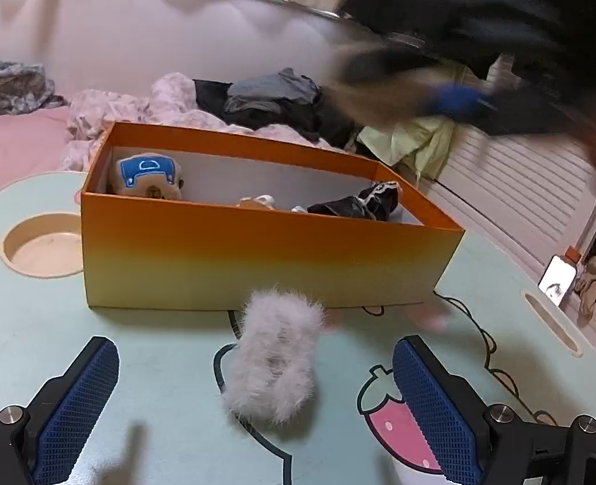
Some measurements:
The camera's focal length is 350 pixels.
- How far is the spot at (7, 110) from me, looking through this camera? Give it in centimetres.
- 90.2 cm
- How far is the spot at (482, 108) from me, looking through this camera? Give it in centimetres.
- 15.3 cm
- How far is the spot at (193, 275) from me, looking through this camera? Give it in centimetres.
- 17.3 cm
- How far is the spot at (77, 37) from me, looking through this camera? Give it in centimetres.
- 99.6 cm
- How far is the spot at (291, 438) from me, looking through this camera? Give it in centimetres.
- 13.9 cm
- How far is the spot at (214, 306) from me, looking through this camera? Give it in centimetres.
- 19.2 cm
